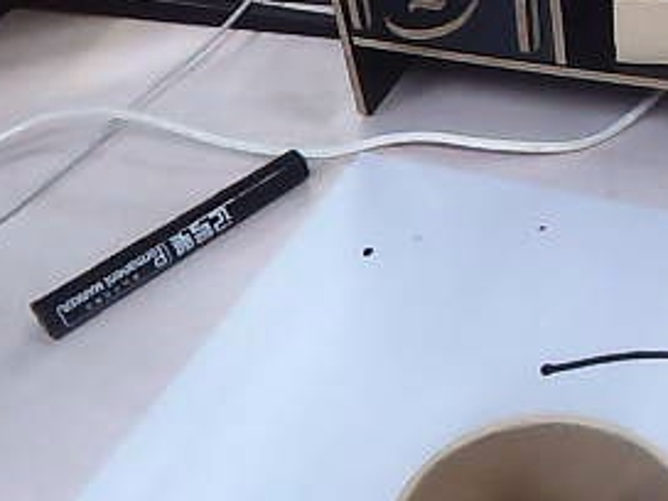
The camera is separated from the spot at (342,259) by 48.1cm.
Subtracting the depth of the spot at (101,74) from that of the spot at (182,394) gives -19.6cm.
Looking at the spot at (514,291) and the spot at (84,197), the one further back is the spot at (84,197).
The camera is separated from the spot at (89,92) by 62.9cm.
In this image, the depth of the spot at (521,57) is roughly 48.2cm.
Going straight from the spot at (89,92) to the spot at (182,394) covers 24.7cm.
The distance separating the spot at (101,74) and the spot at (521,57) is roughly 26.3cm.
